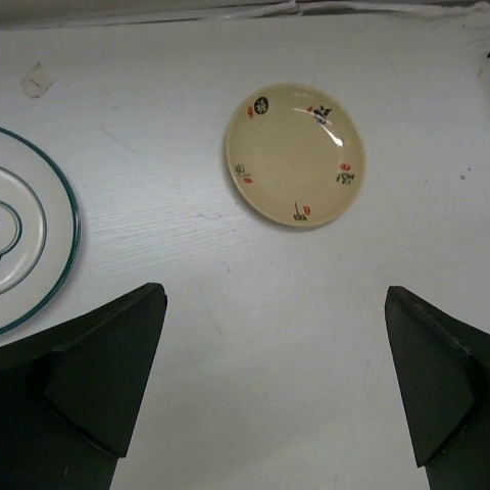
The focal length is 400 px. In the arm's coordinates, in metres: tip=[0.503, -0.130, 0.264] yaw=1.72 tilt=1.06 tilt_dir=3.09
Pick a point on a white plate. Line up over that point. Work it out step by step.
White plate: at (23, 213)
Going straight down, the gripper lands at: (198, 302)
Offset right in the picture ≈ -0.151 m
Offset up in the picture ≈ 0.073 m
Picture right, in the arm's axes = (cos(yaw), sin(yaw)) = (cos(1.72), sin(1.72)) = (-0.149, 0.989)
Picture up, in the arm's axes = (-sin(yaw), cos(yaw)) = (-0.989, -0.149)
Move = offset right * picture right + offset up * picture up = -0.151 * (-0.149, 0.989) + 0.073 * (-0.989, -0.149) = (-0.050, -0.160) m
Target = tip + move = (0.503, -0.130) + (-0.050, -0.160) = (0.453, -0.290) m
Length of the move = sqrt((-0.050)^2 + (-0.160)^2) = 0.168 m
Lined up already (within 0.02 m)? 0.168 >= 0.02, so no
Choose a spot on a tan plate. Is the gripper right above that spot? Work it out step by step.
Tan plate: at (296, 155)
Going straight down, the gripper lands at: (198, 302)
Offset right in the picture ≈ 0.095 m
Offset up in the picture ≈ 0.153 m
Picture right, in the arm's axes = (cos(yaw), sin(yaw)) = (cos(1.72), sin(1.72)) = (-0.149, 0.989)
Picture up, in the arm's axes = (-sin(yaw), cos(yaw)) = (-0.989, -0.149)
Move = offset right * picture right + offset up * picture up = 0.095 * (-0.149, 0.989) + 0.153 * (-0.989, -0.149) = (-0.165, 0.071) m
Target = tip + move = (0.503, -0.130) + (-0.165, 0.071) = (0.338, -0.059) m
Length of the move = sqrt((-0.165)^2 + 0.071^2) = 0.180 m
Lined up (within 0.02 m)? 0.180 >= 0.02, so no
